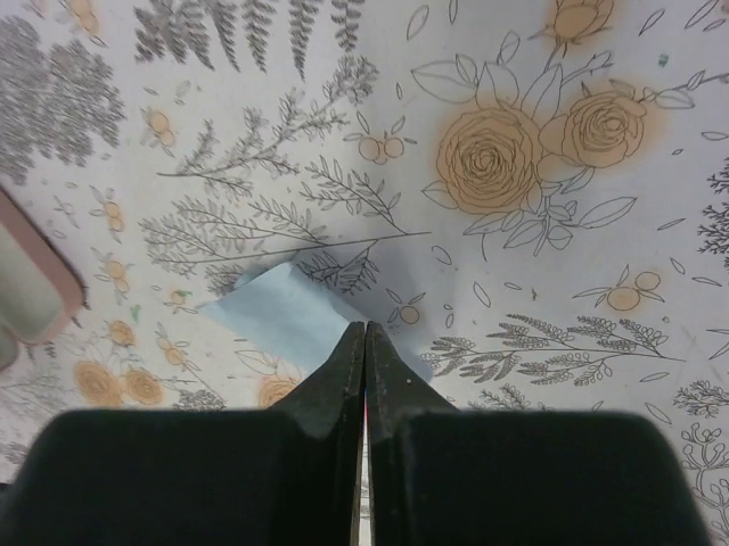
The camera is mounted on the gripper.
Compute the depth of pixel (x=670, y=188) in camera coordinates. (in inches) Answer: Roughly 6.3 inches
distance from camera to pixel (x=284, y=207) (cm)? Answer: Roughly 20.8 centimeters
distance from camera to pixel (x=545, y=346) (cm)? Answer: Roughly 19.5 centimeters
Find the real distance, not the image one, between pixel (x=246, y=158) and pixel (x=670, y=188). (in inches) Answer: Roughly 6.8 inches
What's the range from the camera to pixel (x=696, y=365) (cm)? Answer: Roughly 17.9 centimeters
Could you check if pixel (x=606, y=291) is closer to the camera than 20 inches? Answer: Yes
